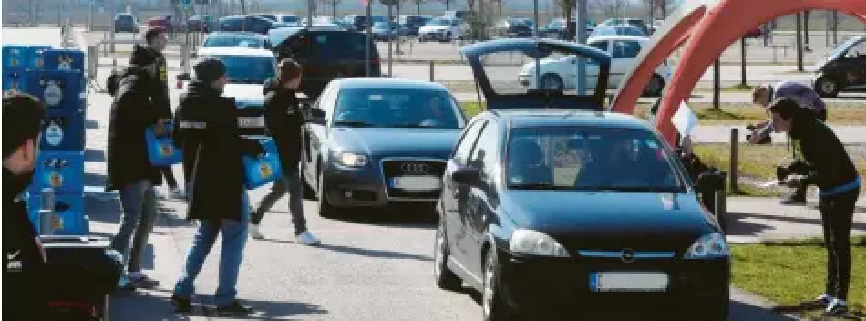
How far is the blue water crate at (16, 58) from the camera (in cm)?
1960.9
